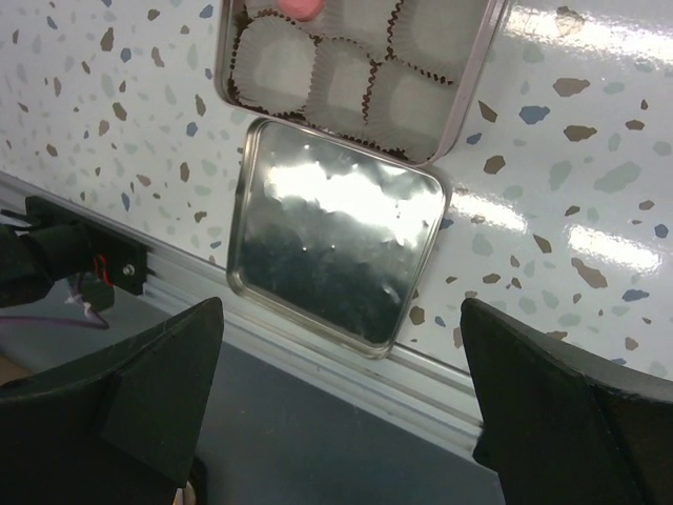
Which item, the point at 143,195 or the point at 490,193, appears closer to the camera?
the point at 490,193

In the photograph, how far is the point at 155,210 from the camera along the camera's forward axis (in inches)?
18.10

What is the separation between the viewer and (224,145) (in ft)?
1.29

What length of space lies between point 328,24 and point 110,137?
0.29 m

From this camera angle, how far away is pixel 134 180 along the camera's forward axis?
0.46m

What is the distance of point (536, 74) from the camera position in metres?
0.28

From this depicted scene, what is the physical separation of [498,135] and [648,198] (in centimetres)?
10.7

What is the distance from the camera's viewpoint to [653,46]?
0.811ft

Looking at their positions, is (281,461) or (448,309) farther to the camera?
(281,461)

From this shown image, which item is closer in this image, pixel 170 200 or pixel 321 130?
pixel 321 130

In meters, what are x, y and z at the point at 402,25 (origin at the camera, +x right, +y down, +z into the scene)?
(0.038, -0.156, 0.275)

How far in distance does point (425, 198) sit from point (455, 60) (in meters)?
0.10

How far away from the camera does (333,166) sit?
1.166 feet

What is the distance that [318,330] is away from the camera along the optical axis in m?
0.41

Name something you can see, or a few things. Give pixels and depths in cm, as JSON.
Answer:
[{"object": "lid", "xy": [337, 246], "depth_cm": 37.8}]

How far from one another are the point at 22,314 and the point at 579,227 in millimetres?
770

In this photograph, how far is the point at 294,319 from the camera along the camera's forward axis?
41.8cm

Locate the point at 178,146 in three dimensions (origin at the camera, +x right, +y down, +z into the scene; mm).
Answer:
(-169, -114, 417)
